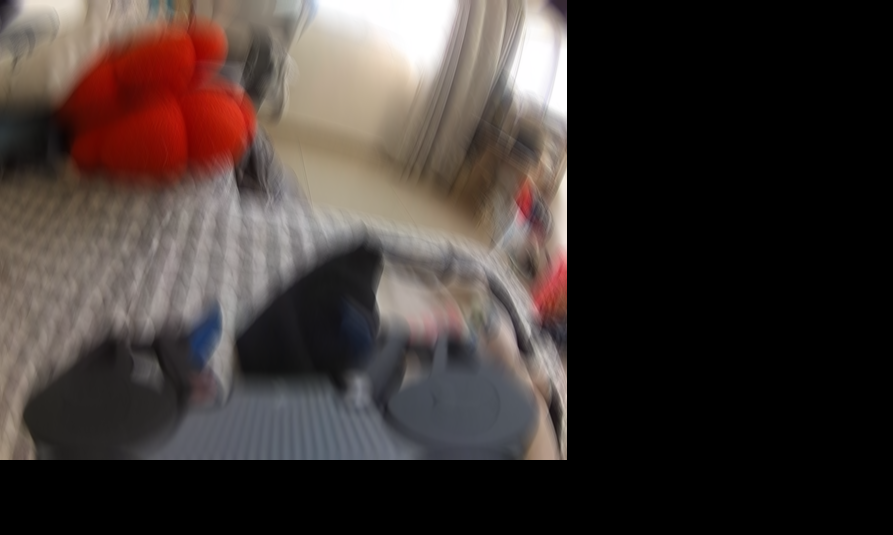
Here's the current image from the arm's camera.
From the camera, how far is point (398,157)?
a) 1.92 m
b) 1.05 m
a)
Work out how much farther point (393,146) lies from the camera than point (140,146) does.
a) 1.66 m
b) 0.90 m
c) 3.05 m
a)
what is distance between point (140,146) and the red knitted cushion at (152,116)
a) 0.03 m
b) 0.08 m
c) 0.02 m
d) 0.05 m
d)
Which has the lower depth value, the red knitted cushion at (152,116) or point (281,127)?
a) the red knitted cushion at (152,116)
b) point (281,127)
a)
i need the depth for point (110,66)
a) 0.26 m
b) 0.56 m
a)
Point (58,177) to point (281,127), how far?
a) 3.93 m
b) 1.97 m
b)
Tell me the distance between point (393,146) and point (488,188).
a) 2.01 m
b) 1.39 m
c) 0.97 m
c)
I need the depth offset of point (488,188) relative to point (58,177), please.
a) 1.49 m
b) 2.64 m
a)
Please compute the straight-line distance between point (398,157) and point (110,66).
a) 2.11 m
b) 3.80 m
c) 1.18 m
a)
